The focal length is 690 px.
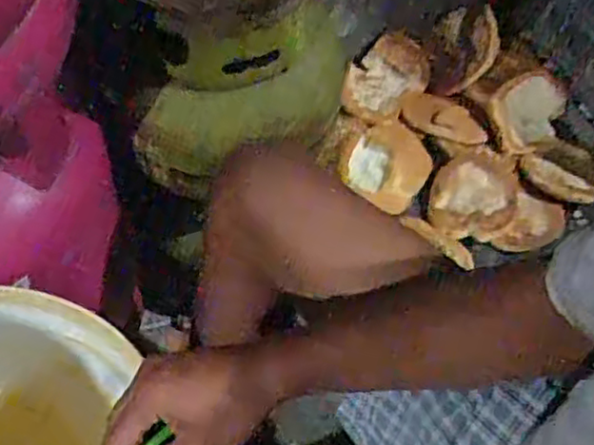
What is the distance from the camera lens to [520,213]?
111.5 centimetres

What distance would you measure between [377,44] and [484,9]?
17.4 cm

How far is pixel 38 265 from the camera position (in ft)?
3.106

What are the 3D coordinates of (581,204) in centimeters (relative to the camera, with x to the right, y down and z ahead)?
(45.4, -2.8, 113.3)

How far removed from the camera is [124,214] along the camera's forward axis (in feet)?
3.019

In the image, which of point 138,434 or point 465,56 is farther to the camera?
point 465,56

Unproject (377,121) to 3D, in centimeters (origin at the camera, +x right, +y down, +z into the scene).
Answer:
(13.4, -16.9, 116.3)

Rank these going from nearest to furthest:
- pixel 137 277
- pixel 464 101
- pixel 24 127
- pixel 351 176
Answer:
pixel 24 127, pixel 137 277, pixel 351 176, pixel 464 101

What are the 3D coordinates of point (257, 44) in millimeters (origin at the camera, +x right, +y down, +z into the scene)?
(-37, -168, 652)

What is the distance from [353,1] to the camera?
3.464 ft

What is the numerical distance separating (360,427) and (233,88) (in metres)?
0.343

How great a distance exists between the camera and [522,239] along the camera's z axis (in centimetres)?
110.4

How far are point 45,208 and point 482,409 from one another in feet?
2.047

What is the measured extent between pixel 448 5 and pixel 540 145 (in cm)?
29.0

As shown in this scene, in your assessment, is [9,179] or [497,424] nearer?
[497,424]

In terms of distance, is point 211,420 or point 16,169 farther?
point 16,169

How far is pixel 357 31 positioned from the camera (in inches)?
44.65

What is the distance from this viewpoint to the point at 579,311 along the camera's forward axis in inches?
18.12

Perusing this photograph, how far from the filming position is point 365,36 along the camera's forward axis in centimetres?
114.1

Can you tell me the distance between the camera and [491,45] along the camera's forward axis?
45.38 inches

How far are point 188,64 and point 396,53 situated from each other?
58.2cm

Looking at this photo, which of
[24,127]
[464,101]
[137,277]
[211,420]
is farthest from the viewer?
[464,101]

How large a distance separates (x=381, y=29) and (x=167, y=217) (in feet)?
1.554
